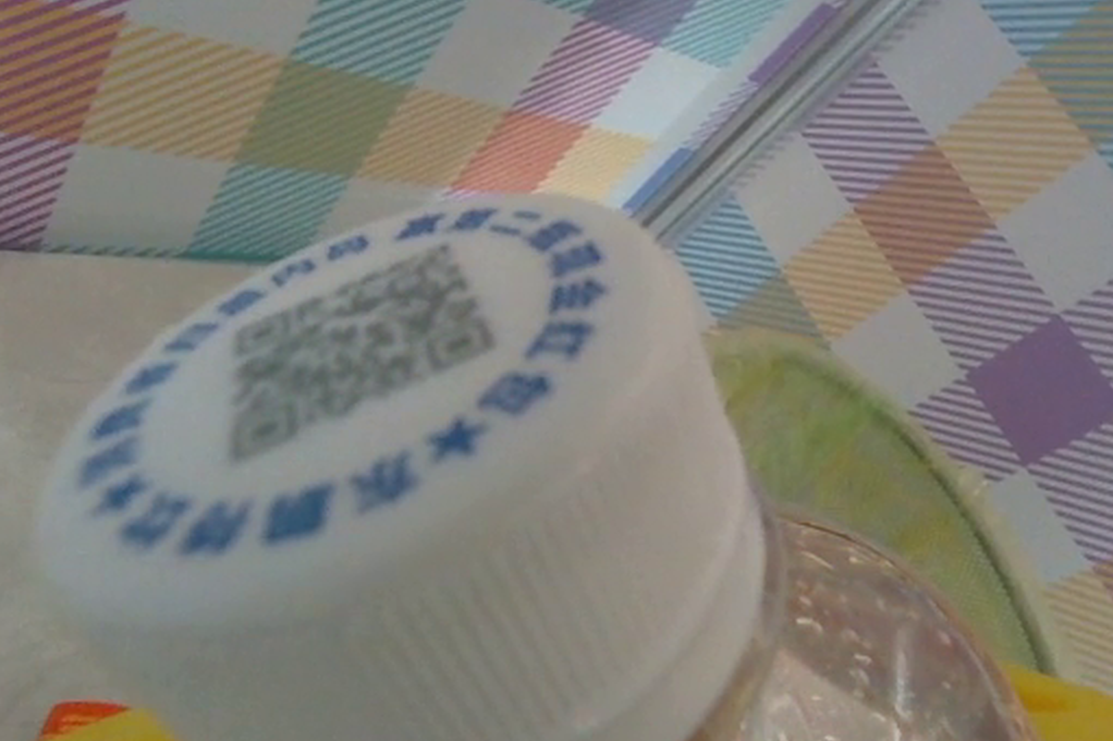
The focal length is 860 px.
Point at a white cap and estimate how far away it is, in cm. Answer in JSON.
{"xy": [406, 528], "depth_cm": 4.6}
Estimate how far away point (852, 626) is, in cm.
6.5
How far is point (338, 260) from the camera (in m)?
0.072
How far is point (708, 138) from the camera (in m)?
0.799
